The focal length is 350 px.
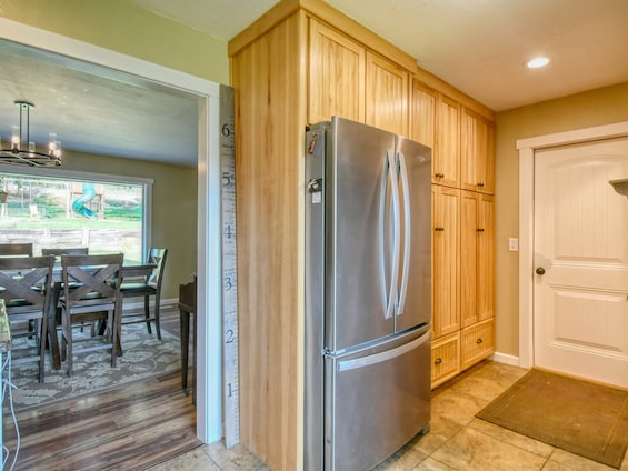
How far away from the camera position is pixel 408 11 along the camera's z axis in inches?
73.5

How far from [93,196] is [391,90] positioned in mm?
4767

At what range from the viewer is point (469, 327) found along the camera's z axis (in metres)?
3.03

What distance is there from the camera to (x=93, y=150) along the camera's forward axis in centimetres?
483

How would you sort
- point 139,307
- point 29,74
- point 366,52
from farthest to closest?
point 139,307, point 29,74, point 366,52

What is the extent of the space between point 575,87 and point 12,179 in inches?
245

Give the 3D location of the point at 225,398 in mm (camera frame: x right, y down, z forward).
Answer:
(-518, 945, 2037)

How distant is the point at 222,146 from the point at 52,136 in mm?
2345

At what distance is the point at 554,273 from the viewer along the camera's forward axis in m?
3.19

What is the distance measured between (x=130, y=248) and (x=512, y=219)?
5261 mm

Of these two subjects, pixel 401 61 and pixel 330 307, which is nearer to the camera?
pixel 330 307

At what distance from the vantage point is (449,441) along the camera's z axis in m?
2.11

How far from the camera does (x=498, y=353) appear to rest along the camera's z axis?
3423 millimetres

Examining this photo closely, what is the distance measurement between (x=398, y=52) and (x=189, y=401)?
110 inches

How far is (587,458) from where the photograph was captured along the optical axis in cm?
197

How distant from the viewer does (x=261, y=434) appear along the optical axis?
1.89 m

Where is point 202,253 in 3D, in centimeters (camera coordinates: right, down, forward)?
(-65, 11, 203)

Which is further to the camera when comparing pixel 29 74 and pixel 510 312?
pixel 510 312

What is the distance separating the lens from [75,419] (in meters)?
2.29

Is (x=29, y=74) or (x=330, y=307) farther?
(x=29, y=74)

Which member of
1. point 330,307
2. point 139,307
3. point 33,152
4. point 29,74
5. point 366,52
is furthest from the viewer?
point 139,307

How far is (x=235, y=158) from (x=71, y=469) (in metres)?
1.88

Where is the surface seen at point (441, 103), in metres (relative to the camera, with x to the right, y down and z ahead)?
(0.98, -1.02, 2.75)
